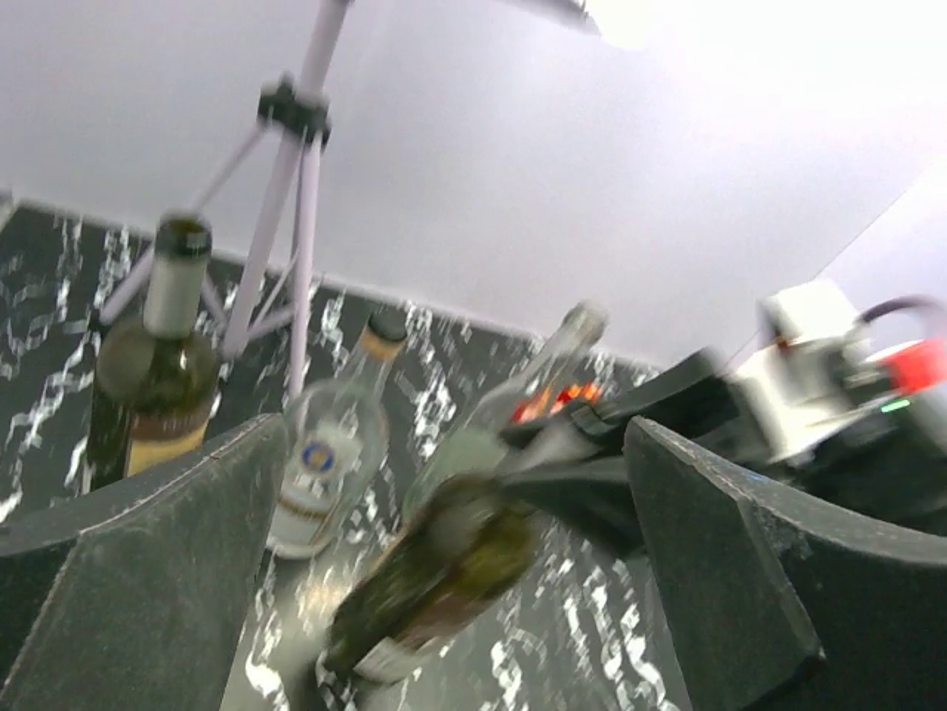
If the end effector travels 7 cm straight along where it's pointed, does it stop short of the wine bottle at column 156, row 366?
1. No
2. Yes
2.
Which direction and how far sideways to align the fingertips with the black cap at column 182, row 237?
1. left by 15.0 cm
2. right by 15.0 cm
1.
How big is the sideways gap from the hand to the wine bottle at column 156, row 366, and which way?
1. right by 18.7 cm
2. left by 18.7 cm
2.
